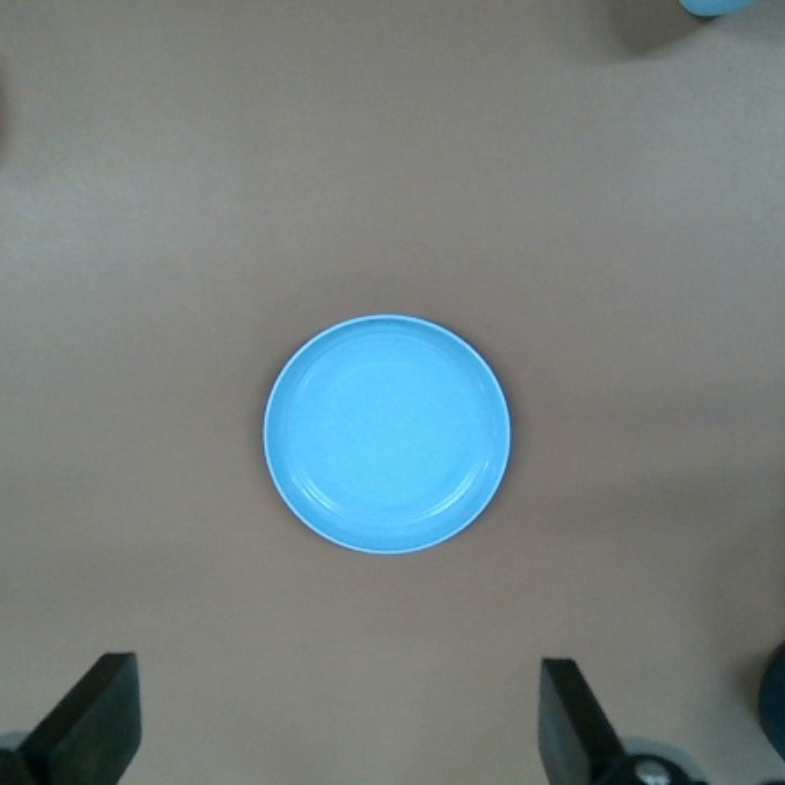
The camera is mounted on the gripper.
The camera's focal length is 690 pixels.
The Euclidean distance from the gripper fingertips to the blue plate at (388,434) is 41 cm.
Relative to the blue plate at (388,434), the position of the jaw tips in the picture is lower.
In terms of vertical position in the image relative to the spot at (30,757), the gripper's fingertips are further up.
